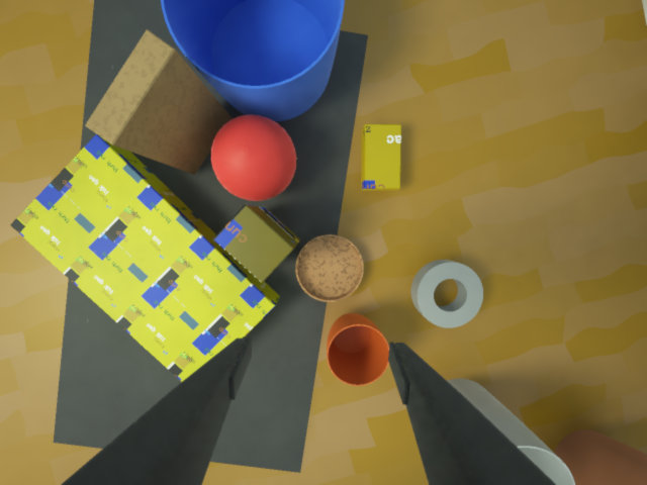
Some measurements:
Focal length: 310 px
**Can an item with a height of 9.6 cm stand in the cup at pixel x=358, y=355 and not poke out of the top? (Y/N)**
N

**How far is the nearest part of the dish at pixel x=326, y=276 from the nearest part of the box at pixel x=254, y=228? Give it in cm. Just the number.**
0.7

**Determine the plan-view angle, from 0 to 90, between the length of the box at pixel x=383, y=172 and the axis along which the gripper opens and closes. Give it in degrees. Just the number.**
88

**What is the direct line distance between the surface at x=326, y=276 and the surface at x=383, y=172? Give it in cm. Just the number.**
11.3

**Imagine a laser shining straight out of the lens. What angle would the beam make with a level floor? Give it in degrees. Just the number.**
85

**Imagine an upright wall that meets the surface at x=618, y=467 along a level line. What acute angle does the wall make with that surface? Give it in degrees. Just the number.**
9

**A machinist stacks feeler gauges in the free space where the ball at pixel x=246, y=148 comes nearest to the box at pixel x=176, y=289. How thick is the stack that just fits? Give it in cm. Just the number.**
4.3

